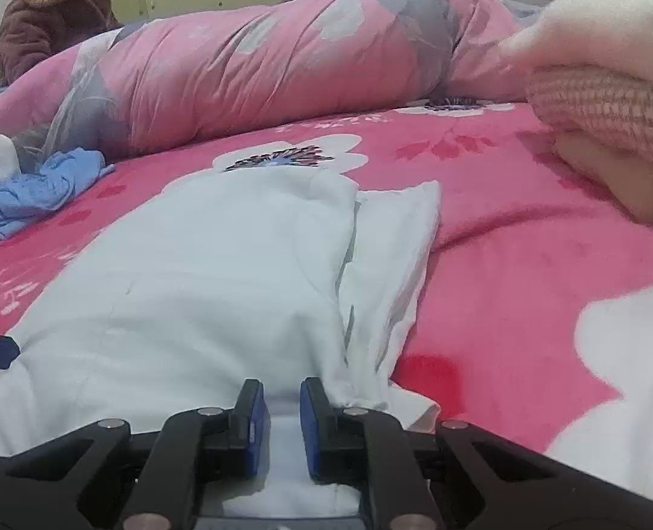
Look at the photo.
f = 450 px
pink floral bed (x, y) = (544, 252)
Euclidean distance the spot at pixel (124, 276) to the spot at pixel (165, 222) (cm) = 7.6
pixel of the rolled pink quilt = (272, 52)
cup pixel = no cup in this image
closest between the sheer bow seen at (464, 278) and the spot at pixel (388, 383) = sheer bow not found
